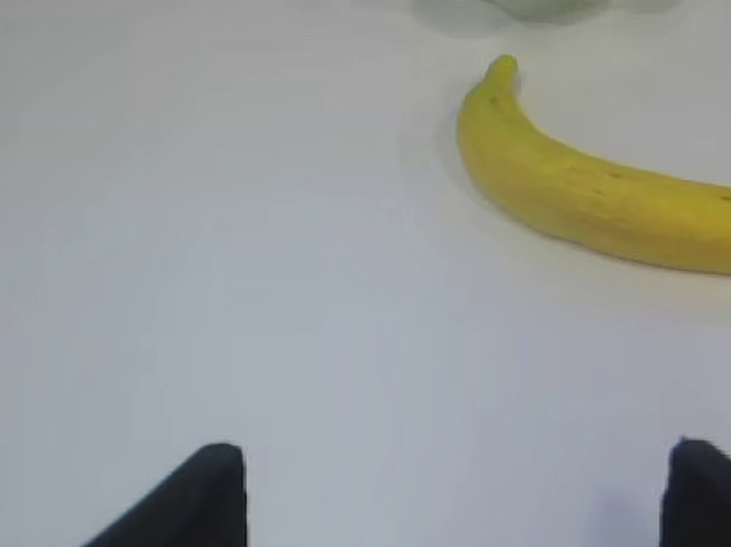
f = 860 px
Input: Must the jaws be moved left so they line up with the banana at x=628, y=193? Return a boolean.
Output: false
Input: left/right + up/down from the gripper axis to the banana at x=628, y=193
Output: 8.2 cm to the right, then 3.2 cm down
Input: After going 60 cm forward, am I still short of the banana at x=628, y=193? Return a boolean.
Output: false
